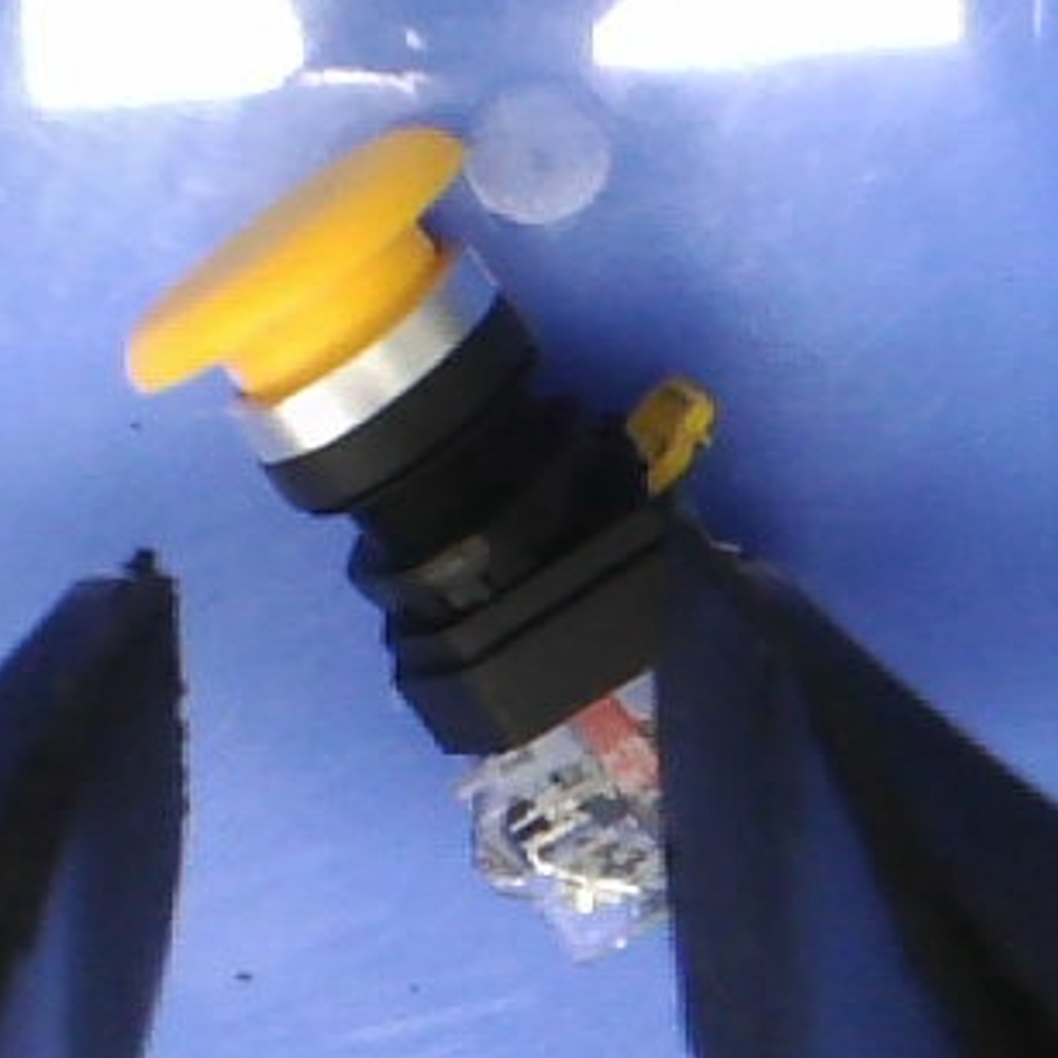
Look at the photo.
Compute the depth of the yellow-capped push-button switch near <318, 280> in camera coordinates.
149 mm from the camera.
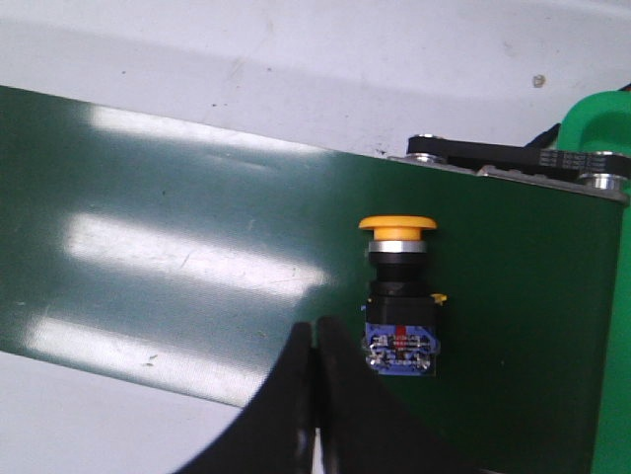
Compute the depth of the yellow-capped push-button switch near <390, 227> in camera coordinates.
248 mm from the camera.
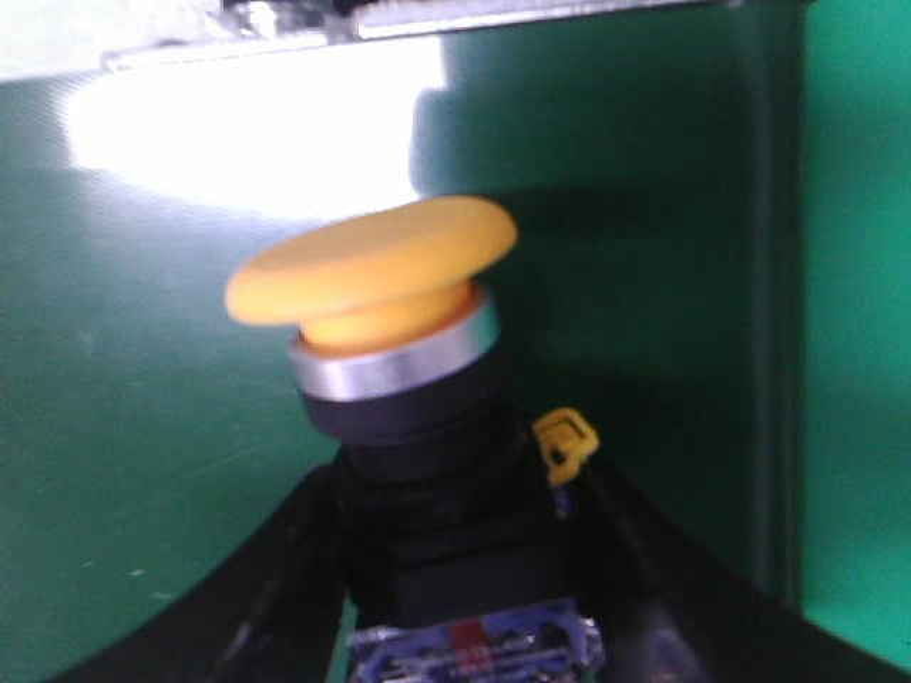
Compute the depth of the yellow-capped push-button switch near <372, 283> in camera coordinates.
84 mm from the camera.
